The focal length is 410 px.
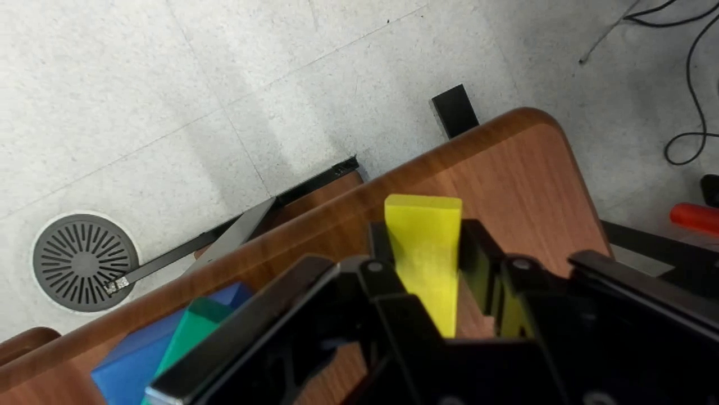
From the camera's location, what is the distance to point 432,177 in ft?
0.59

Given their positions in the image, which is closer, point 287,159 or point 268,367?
point 268,367

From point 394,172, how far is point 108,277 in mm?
918

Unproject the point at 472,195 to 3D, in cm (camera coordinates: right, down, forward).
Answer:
(5.1, -0.3, 18.4)

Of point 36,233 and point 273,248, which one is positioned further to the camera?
point 36,233

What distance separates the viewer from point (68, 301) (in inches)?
35.23

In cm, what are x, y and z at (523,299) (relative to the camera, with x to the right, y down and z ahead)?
(4.1, 2.4, 10.2)

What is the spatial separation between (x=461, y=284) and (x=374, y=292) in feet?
0.31

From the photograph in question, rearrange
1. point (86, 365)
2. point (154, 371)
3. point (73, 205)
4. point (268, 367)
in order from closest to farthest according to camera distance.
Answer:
point (268, 367)
point (154, 371)
point (86, 365)
point (73, 205)

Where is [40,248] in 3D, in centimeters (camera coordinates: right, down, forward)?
(-67.7, 9.9, 87.6)

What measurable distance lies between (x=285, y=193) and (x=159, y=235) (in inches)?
11.55

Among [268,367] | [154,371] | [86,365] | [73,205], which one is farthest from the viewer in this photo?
[73,205]

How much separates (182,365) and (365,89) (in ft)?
2.82

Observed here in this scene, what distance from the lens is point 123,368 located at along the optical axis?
147mm

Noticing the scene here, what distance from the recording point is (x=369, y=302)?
0.11m

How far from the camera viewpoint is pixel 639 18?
911 mm

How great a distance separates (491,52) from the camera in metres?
0.90

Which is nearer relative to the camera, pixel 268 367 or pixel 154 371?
pixel 268 367

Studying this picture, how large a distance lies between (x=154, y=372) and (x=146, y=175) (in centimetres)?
83.3

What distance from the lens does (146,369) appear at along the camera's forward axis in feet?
0.48

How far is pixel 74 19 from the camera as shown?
0.83 metres

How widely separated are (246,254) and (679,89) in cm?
112.1

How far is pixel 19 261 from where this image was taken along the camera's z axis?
879mm
